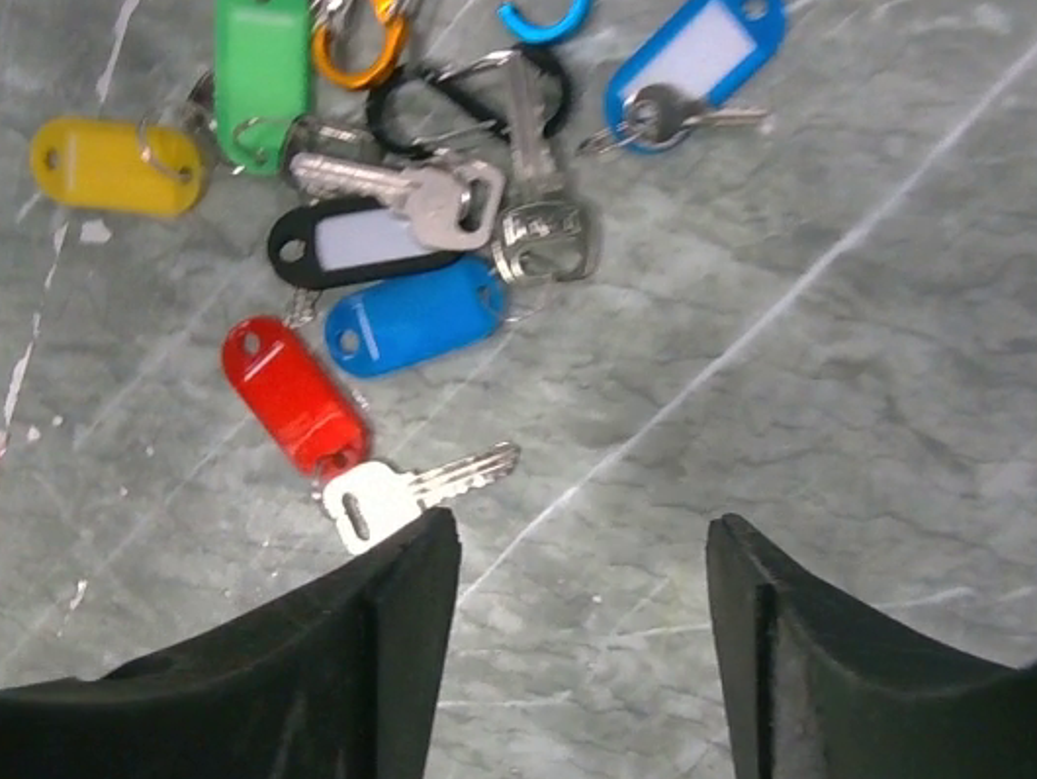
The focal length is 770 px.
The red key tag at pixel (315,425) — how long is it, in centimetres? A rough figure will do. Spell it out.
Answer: five centimetres
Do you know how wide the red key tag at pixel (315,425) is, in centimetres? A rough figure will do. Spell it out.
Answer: two centimetres
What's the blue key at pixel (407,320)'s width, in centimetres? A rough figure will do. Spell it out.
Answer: two centimetres
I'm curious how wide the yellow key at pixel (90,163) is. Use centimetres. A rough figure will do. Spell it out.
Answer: two centimetres
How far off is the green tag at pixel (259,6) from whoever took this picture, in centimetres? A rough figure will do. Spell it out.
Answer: nineteen centimetres
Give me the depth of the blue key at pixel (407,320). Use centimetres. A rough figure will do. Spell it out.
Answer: nineteen centimetres
